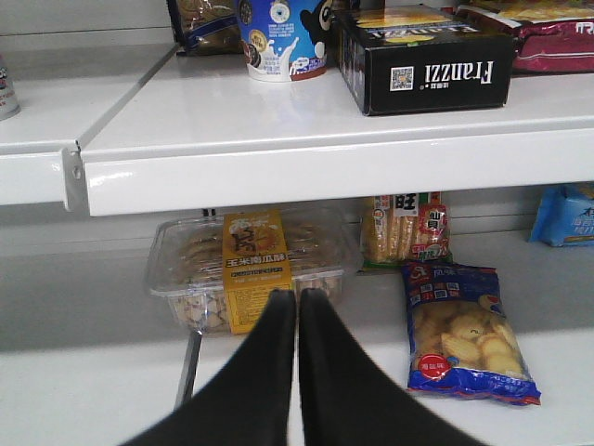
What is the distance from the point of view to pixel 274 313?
0.328ft

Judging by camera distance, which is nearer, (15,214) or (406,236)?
(406,236)

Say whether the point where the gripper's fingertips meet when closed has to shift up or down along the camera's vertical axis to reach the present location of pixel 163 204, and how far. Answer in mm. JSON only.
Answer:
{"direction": "up", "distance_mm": 32}

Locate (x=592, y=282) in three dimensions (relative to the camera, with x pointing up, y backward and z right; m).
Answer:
(-0.095, -0.598, 0.383)

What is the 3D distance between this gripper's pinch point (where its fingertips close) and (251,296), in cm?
38.7

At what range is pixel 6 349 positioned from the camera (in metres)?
0.54

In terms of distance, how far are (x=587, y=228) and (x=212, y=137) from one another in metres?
0.59

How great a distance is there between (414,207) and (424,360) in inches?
8.78

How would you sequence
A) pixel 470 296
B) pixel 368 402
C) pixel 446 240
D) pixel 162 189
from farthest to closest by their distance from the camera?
pixel 446 240
pixel 470 296
pixel 162 189
pixel 368 402

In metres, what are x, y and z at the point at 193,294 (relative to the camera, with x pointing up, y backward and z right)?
(-0.093, -0.498, -0.114)

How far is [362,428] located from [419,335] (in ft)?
1.51

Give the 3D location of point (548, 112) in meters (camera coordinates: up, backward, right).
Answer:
(0.055, -0.265, 0.144)

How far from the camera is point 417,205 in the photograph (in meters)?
0.61

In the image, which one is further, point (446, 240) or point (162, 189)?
point (446, 240)

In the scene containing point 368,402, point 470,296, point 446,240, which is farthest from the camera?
point 446,240

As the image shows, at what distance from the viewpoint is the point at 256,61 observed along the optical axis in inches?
14.45

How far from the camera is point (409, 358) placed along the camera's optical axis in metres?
0.50

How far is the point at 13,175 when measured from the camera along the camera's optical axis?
26.8cm

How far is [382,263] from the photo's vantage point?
0.64m

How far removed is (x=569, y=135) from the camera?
0.25 m

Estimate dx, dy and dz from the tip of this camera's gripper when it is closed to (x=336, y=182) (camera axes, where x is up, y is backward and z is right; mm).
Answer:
(45, -131, 21)

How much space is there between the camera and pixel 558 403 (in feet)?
1.45

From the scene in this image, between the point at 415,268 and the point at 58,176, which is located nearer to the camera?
the point at 58,176

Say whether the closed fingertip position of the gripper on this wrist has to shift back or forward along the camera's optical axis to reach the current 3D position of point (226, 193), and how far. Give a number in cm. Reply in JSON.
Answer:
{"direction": "forward", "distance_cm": 13.1}

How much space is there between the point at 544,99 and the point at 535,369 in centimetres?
31.8

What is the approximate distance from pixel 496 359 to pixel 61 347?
484 millimetres

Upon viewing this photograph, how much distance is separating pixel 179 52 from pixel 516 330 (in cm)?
49.0
